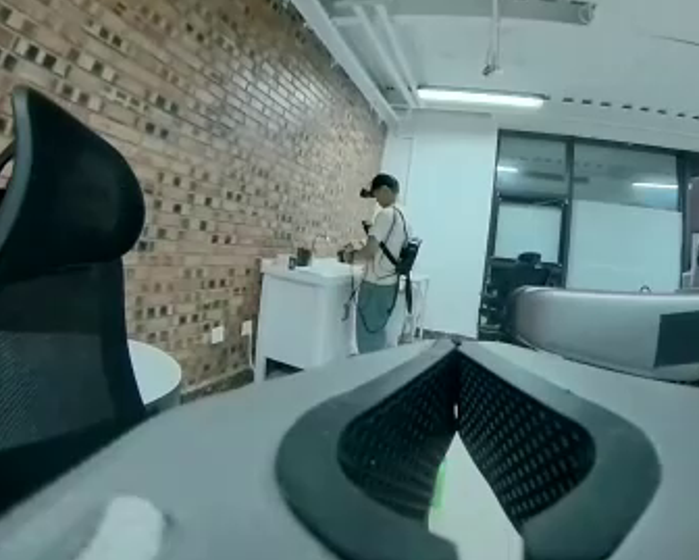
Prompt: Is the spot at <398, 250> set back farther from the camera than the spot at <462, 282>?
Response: no

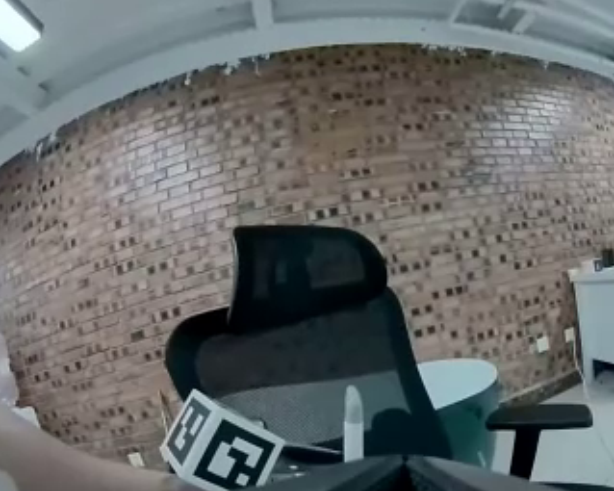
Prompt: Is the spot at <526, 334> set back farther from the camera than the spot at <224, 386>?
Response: yes

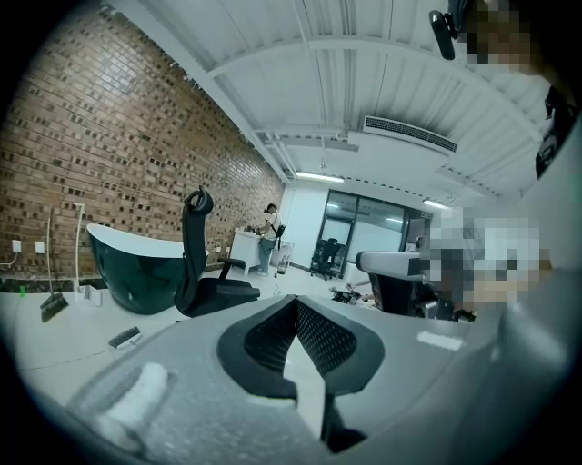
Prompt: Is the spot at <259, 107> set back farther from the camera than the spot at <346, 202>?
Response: no

